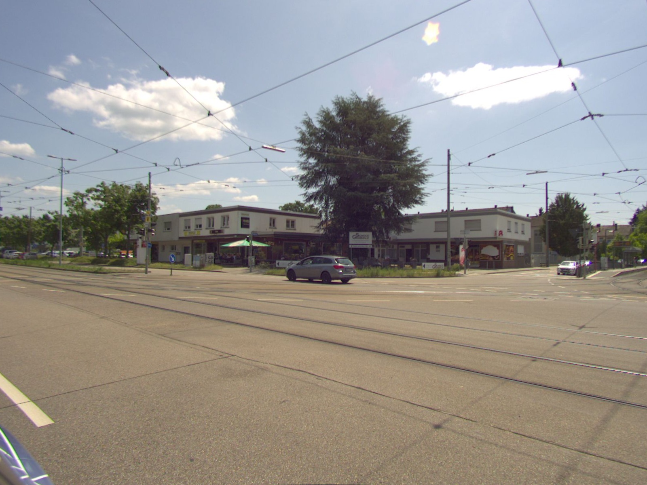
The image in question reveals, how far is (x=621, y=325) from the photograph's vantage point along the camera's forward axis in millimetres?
8136

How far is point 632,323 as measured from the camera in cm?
835

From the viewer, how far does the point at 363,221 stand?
43.5m

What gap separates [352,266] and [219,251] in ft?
117

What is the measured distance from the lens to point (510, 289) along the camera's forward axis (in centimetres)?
1676

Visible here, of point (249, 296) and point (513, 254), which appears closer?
point (249, 296)

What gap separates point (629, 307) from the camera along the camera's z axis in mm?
10801

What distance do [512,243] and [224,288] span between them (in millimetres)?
46859

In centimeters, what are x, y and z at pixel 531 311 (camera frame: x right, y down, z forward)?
(517, 165, 999)

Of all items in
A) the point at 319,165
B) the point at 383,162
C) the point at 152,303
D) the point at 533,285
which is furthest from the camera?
the point at 319,165

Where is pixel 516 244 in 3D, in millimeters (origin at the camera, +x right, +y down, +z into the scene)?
(25700, 206, 53501)

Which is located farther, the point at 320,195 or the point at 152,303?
the point at 320,195

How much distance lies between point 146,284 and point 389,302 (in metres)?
10.9

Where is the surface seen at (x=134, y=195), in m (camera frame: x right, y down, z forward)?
(-24.03, -5.85, 51.46)

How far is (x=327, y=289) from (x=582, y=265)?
30.4 meters

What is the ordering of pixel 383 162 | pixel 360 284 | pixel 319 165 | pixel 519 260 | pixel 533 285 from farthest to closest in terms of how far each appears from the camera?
pixel 519 260, pixel 319 165, pixel 383 162, pixel 533 285, pixel 360 284

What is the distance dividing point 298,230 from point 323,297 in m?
35.3

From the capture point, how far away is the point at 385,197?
3873 centimetres

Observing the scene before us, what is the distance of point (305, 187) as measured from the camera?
45567 mm

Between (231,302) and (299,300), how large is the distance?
6.55 feet

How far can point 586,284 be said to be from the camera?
67.4 ft

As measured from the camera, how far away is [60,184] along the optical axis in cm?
3817

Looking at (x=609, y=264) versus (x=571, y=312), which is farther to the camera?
(x=609, y=264)
